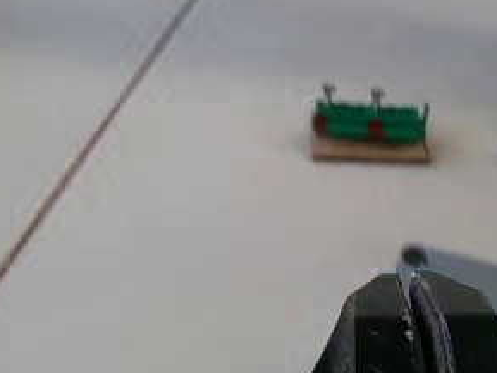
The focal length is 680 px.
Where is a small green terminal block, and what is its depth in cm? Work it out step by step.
Pixel: (372, 121)
Edge pixels: (313, 107), (425, 122)
Span in pixels = sqrt((425 - 313)**2 + (122 - 107)**2) = 113 px
Real span ~ 4.8 cm
Depth = focal length * real span / span in pixels = 680 * 4.8 / 113 = 28.9 cm
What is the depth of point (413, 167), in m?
0.28
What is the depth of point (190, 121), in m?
0.29
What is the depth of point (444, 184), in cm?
27.9
